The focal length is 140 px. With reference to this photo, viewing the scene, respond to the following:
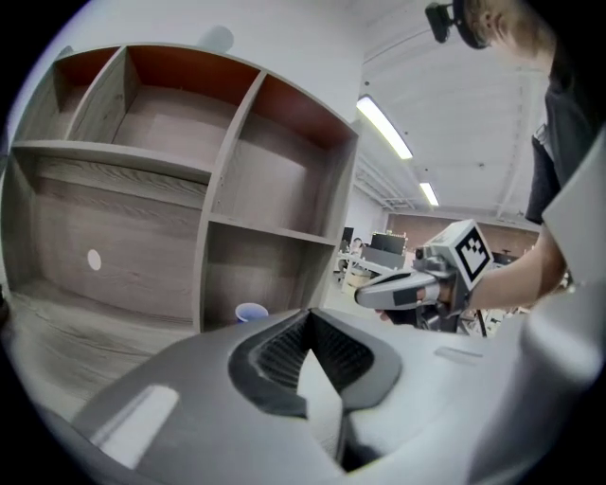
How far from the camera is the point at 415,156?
207.1 centimetres

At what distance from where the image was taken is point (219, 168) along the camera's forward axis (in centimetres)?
16.7

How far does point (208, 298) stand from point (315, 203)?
382mm

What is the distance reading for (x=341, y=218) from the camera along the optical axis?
1.023 ft

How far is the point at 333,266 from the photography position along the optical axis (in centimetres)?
31.9

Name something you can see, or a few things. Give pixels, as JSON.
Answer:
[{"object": "marker cube", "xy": [470, 249]}]

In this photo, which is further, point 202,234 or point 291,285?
point 291,285

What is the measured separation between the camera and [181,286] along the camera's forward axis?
0.260 m

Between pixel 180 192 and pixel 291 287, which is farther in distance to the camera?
pixel 291 287

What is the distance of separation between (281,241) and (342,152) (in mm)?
286

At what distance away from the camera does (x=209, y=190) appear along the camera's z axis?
6.59 inches

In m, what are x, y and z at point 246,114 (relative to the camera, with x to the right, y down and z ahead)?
(-0.116, -0.253, 0.214)

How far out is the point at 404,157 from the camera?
1700 mm

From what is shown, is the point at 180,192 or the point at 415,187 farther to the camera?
the point at 415,187

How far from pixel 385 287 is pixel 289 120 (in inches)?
15.92

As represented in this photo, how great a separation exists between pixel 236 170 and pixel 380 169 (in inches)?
139.99

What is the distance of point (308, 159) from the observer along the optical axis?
0.373m

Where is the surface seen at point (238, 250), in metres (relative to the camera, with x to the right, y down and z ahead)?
(-0.160, 0.021, 0.322)
